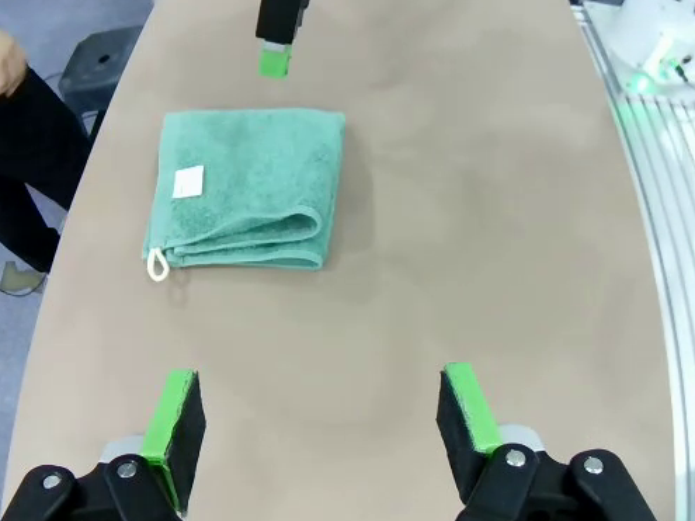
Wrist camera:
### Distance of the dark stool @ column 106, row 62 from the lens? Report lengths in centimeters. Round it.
It's 126 cm away.

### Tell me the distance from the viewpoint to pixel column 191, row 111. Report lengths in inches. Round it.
It's 20 in away.

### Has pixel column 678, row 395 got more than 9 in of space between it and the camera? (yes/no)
yes

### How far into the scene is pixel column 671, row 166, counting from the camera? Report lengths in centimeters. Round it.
It's roughly 65 cm from the lens.

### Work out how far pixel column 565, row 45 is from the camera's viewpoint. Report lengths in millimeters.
Pixel column 565, row 45 sits about 574 mm away.

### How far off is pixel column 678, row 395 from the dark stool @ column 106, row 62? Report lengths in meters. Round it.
It comes to 1.51 m.

